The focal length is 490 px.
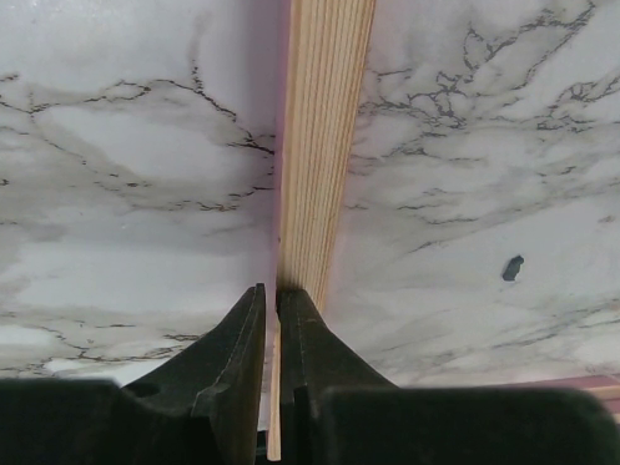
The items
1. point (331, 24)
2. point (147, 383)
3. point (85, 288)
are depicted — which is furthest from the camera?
point (85, 288)

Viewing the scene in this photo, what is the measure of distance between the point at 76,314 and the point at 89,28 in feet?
0.354

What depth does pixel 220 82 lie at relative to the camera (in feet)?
0.385

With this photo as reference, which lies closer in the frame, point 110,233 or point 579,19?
point 579,19

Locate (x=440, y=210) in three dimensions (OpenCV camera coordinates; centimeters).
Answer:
(4.2, -0.7, 15.9)

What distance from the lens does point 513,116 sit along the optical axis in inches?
5.38

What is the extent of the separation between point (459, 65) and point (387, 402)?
0.359 ft

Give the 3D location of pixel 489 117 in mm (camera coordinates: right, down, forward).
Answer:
(50, -32, 136)

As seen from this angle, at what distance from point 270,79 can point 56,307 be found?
0.114 metres

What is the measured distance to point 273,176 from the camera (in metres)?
0.139

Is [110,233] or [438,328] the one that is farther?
[438,328]

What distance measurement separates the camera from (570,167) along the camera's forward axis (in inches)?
6.07

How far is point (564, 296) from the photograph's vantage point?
20.9 cm

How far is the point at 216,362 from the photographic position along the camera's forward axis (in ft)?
0.284

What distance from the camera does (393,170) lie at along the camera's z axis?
5.69 inches

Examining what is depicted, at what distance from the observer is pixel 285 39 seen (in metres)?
0.107

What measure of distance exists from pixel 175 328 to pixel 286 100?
0.360 feet

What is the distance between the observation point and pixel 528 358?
24.7cm

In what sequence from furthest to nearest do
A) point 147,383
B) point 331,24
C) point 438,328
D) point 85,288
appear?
point 438,328 → point 85,288 → point 331,24 → point 147,383

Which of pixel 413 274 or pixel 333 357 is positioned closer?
pixel 333 357

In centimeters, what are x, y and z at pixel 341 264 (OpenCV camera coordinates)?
(1.1, 1.1, 17.3)

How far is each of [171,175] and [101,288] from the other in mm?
57

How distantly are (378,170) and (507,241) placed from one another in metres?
0.064
